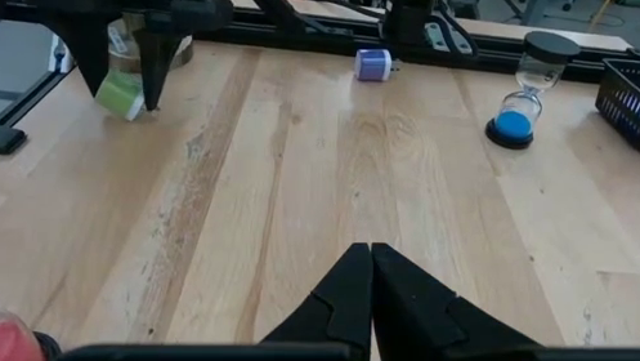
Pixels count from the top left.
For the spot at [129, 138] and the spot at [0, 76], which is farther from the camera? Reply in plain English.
The spot at [0, 76] is farther.
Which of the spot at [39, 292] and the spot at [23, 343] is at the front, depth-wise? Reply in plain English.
The spot at [23, 343], it seems.
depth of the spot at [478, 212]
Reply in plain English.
Maybe 12.9 in.
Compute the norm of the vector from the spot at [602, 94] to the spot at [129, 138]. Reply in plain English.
I get 19.3 in.
